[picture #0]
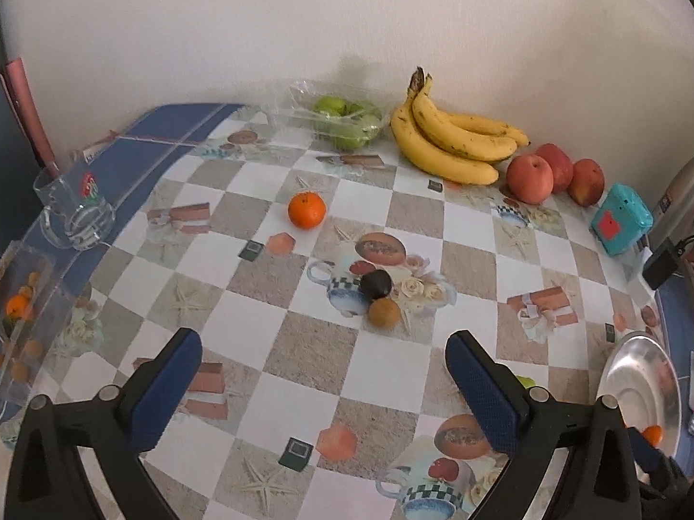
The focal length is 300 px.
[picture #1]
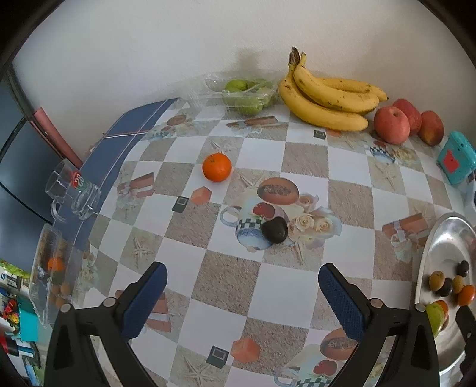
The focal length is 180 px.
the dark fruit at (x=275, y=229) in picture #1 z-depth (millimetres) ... 187
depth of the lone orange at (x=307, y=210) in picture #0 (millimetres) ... 298
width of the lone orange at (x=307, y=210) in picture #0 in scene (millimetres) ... 40
